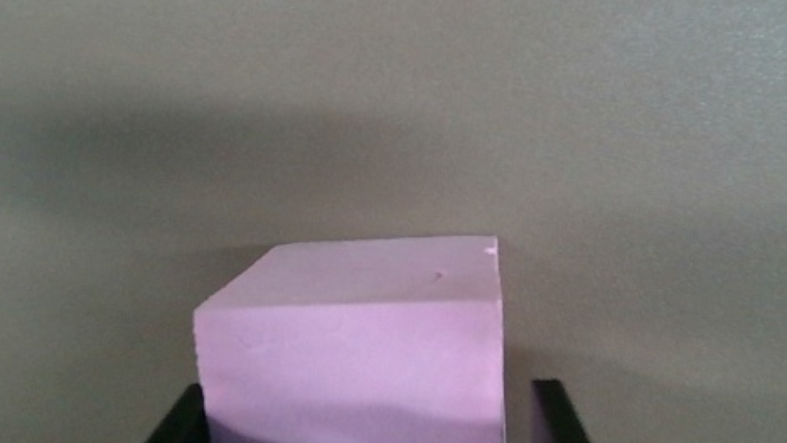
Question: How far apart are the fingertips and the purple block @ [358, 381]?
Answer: 37 millimetres

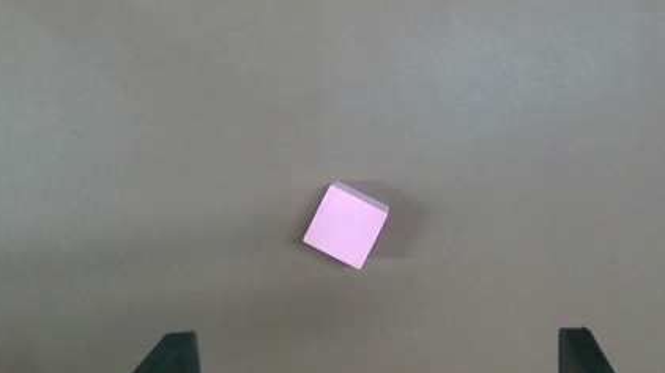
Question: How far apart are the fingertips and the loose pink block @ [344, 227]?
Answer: 422 millimetres

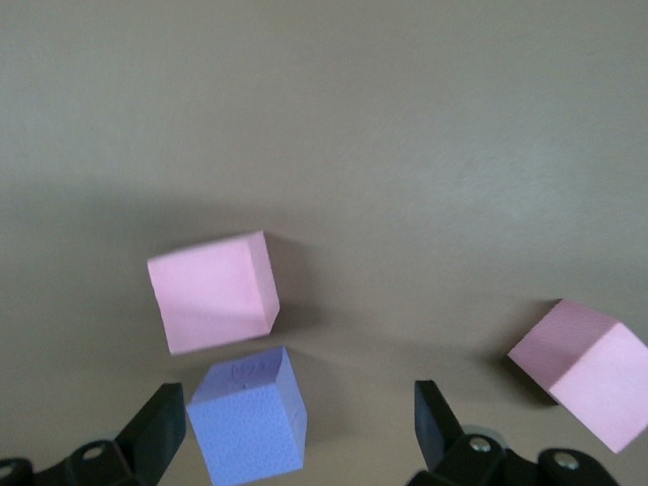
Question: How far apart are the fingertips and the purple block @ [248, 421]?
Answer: 98 millimetres

